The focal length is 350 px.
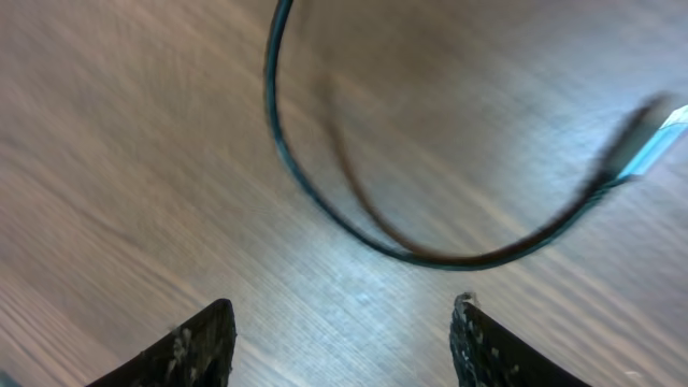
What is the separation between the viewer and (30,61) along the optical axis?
20.5cm

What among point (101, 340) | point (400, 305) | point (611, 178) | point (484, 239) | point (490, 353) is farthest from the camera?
point (101, 340)

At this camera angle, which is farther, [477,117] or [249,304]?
[249,304]

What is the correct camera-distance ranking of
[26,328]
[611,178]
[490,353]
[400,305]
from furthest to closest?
[26,328], [400,305], [611,178], [490,353]

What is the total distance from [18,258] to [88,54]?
7.64 inches

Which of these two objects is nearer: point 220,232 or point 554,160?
point 554,160

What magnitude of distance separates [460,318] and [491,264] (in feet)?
0.255

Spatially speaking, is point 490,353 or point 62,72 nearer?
point 490,353

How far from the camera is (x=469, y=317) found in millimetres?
83

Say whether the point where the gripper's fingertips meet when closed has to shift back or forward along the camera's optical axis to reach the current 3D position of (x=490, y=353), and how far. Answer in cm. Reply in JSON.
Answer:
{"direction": "back", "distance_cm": 2.4}

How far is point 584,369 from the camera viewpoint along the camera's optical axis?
16.0 cm

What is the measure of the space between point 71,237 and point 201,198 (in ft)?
0.415

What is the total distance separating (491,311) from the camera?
16.4 centimetres

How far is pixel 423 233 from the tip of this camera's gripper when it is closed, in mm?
79

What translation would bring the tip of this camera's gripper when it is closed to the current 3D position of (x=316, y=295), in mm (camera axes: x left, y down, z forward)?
(15, 22, 98)

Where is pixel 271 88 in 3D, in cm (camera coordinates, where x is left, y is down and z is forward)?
(3.5, -4.9, 16.4)

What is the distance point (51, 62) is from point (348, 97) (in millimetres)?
182

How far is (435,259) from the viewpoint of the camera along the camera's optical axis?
0.165 m

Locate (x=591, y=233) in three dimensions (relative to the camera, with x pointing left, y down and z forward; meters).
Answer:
(-0.100, 0.016, 0.140)

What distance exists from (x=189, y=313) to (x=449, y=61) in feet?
0.714

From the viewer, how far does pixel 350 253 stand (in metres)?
0.178

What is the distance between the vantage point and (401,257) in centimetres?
17.0

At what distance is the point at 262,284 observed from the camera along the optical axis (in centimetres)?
20.4

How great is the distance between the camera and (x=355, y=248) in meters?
0.177

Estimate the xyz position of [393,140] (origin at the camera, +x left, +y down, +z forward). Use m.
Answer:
(-0.021, -0.024, 0.153)

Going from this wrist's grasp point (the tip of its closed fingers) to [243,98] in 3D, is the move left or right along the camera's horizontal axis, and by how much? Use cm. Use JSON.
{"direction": "left", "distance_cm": 4.9}

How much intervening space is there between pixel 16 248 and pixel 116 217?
0.123 meters
